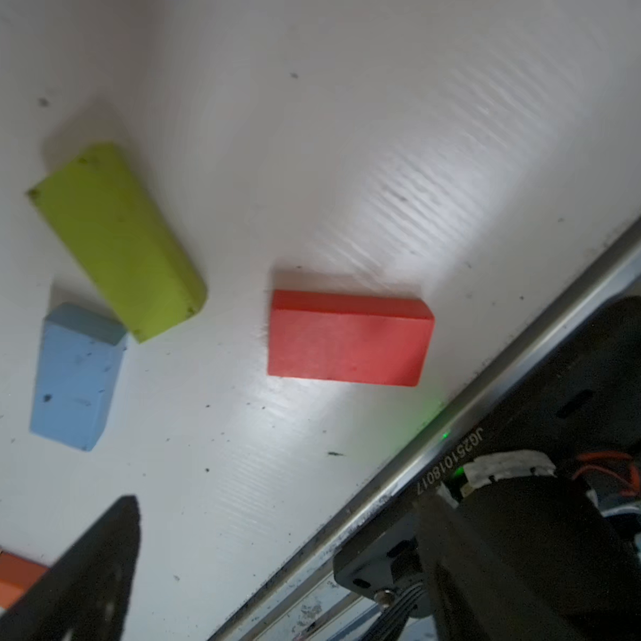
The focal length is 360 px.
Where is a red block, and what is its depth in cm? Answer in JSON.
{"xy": [358, 339], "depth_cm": 14.0}
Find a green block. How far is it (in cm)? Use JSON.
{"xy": [91, 198], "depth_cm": 12.0}
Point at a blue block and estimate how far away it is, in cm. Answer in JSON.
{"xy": [83, 339], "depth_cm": 14.3}
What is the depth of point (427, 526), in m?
0.13
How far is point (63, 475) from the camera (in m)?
0.19
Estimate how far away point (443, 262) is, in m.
0.14
